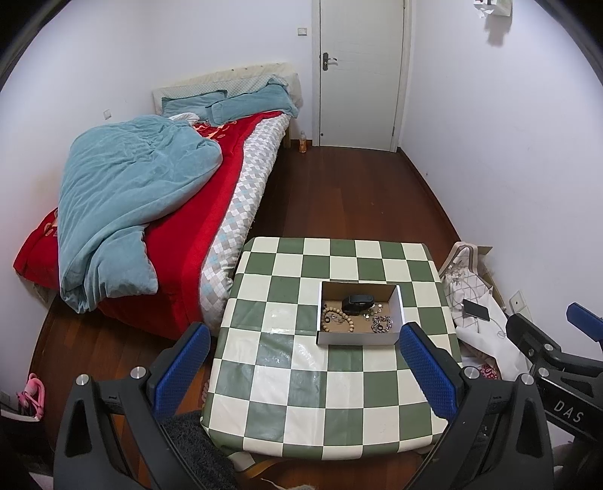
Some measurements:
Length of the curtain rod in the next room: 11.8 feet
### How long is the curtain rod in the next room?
The curtain rod in the next room is 11.8 feet long.

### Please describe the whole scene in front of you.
I'm looking into a narrow room with white walls, a dark wooden floor and a closed white door at the far end. A bed with red and blue-green bedding stands on the left, and a table with a green and white checkered cover is in the foreground, with an open box of beads and other small things on it. Black gripper arms with blue pads reach in from the bottom of the view.

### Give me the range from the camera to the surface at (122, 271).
0.463 m

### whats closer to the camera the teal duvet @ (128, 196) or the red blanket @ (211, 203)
the teal duvet

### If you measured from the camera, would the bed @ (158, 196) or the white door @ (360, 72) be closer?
the bed

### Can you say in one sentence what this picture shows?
It shows a bedroom with an unmade bed along the left wall and, in front of me, a table with a checkered cover holding a small open box of items.

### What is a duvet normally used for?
Keeping warm in bed.

